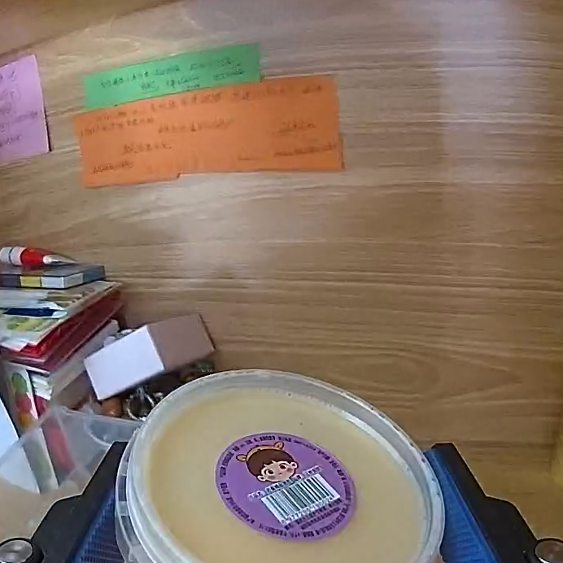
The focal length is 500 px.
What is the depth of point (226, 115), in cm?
31.7
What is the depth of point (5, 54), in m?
0.337
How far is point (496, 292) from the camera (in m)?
0.317
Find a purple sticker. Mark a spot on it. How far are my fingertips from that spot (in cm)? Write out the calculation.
Where the fingertips would meet: at (283, 466), depth: about 12.9 cm
Purple sticker: at (281, 485), depth: about 10.1 cm
Ahead = object depth - fingertip depth = 10.1 - 12.9 = -2.8 cm
Right of the fingertips: about -0.1 cm
Down from the fingertips: about -0.4 cm
Total distance = sqrt(ahead^2 + right^2 + down^2) = sqrt((-2.8)^2 + (-0.1)^2 + (-0.4)^2) = 2.8 cm
